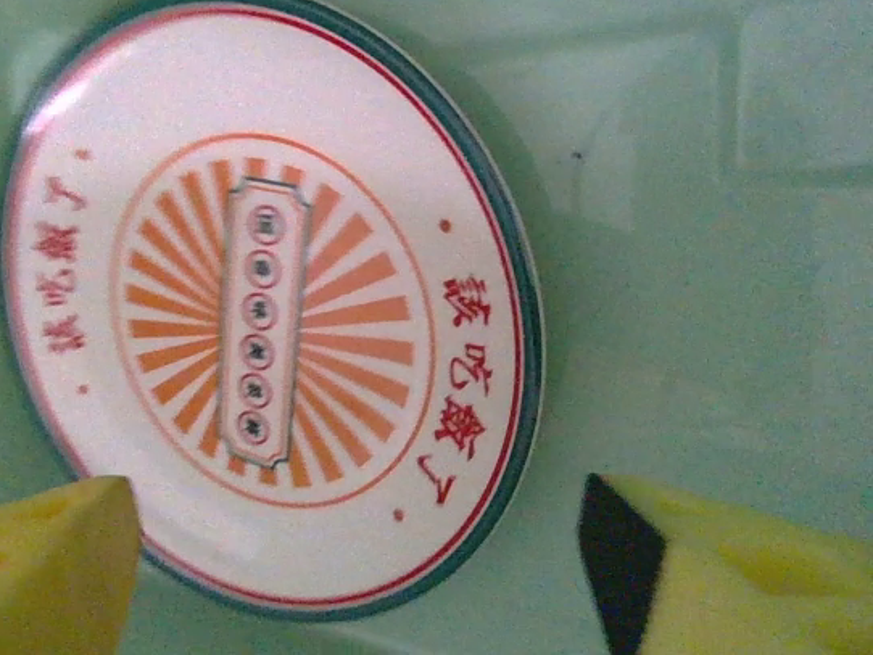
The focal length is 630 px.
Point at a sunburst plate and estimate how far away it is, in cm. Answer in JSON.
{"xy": [271, 295], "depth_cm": 16.5}
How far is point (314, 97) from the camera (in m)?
0.14
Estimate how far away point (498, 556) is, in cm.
16.7
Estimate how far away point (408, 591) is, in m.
0.16
